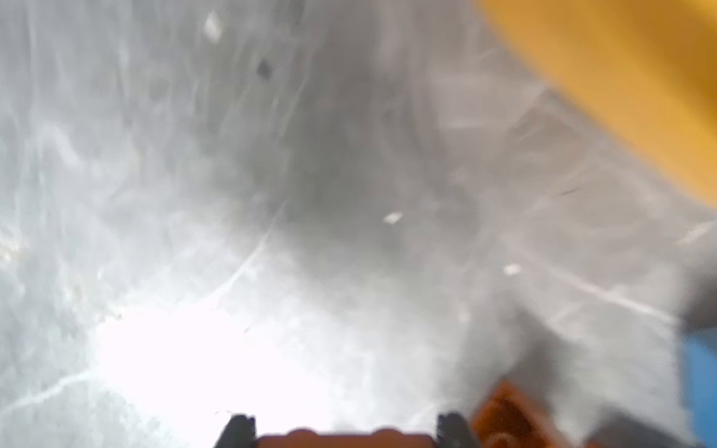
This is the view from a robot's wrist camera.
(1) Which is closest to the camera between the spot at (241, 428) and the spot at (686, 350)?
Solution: the spot at (241, 428)
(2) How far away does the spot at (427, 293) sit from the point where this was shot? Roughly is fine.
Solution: 16 centimeters
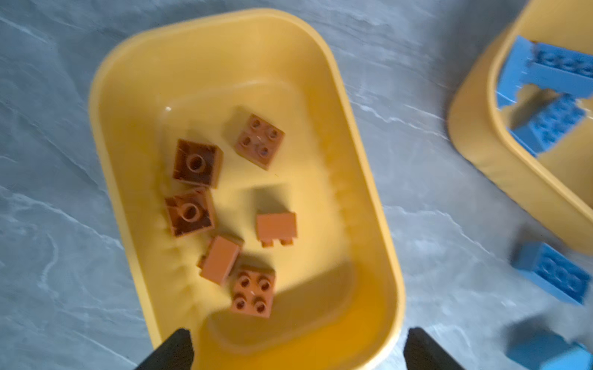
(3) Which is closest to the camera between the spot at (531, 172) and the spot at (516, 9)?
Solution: the spot at (531, 172)
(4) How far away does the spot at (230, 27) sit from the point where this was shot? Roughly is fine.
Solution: 18 centimeters
